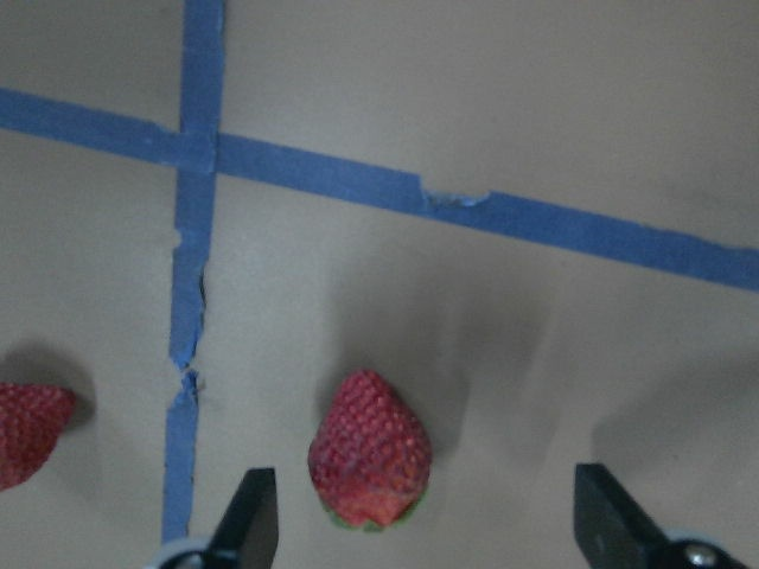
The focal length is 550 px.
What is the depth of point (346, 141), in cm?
12.7
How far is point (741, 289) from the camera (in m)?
0.128
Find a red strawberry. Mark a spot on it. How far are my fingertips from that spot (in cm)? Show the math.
Where the fingertips would meet: at (423, 484), depth ≈ 16.0 cm
Red strawberry: at (370, 453), depth ≈ 13.1 cm
Ahead = object depth − fingertip depth = 13.1 − 16.0 = -2.9 cm
Right of the fingertips ≈ -1.5 cm
Down from the fingertips ≈ -1.8 cm
Distance = √(ahead² + right² + down²) = √((-2.9)² + (-1.5)² + (-1.8)²) = 3.7 cm
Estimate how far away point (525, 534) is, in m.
0.165
